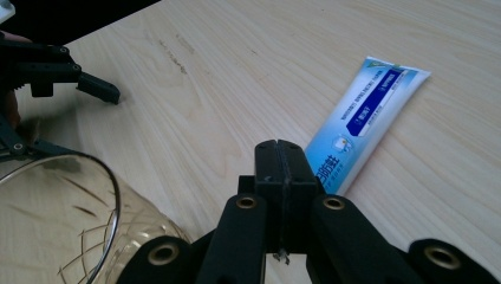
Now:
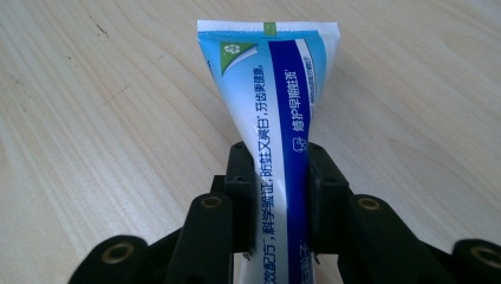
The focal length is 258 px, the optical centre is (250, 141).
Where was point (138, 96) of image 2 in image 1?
[275, 79]
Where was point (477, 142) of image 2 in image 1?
[484, 101]
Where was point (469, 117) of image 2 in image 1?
[477, 90]
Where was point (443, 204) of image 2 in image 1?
[465, 129]
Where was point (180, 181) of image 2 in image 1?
[300, 115]
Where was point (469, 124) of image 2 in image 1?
[478, 93]
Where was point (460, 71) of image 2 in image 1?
[468, 69]
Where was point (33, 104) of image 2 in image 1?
[216, 82]
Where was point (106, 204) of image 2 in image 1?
[257, 125]
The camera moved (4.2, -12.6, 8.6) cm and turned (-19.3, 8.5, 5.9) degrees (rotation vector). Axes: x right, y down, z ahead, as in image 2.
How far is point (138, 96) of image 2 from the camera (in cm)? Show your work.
Same point in image 1: (275, 79)
Lens distortion: small
Corrected for the turn = (275, 79) rotated by (19.3, -8.5, -5.9) degrees = (225, -26)
Disparity in y = -26 − 96 = -122 px
Pixels from centre = -26 − 141 = -167 px
Depth = (focal length × move down − pixels from centre × move ahead) / disparity = (258 × (-12.6) − (-167) × 8.6) / (-122) = (-3250.8 − (-1436.2)) / (-122) = -1814.6 / (-122) = 14.9 cm
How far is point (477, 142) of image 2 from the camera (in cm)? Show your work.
Same point in image 1: (484, 101)
Lens distortion: small
Corrected for the turn = (484, 101) rotated by (19.3, -8.5, -5.9) degrees = (436, -9)
Disparity in y = -9 − 142 = -151 px
Pixels from centre = -9 − 141 = -150 px
Depth = (focal length × move down − pixels from centre × move ahead) / disparity = (258 × (-12.6) − (-150) × 8.6) / (-151) = (-3250.8 − (-1290)) / (-151) = -1960.8 / (-151) = 13.0 cm
